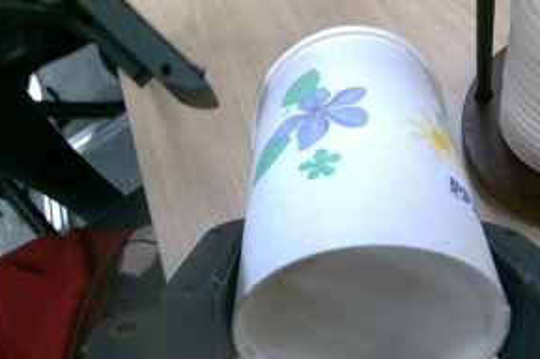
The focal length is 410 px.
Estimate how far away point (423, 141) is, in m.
0.075
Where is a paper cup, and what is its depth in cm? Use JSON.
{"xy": [370, 320], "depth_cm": 6.8}
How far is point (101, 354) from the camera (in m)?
0.054
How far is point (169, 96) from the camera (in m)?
0.290
